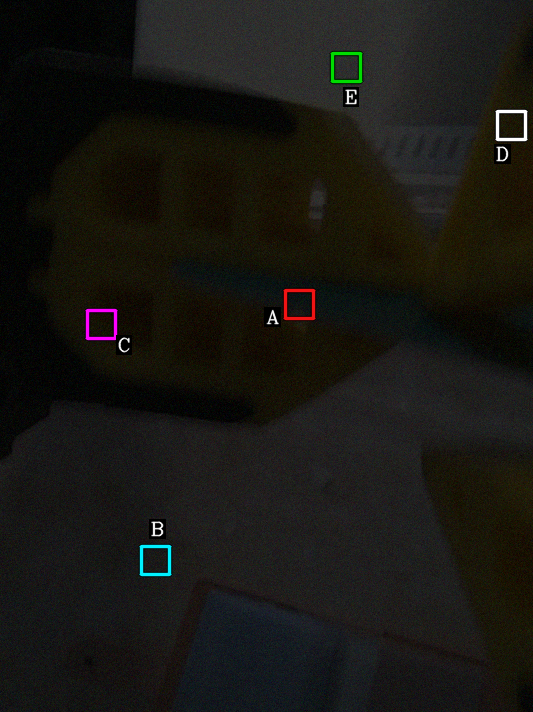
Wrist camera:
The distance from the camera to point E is 49.0 cm.
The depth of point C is 10.0 cm.
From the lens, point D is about 7.0 cm away.
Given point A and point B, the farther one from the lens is point B.
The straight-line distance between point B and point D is 32.7 cm.
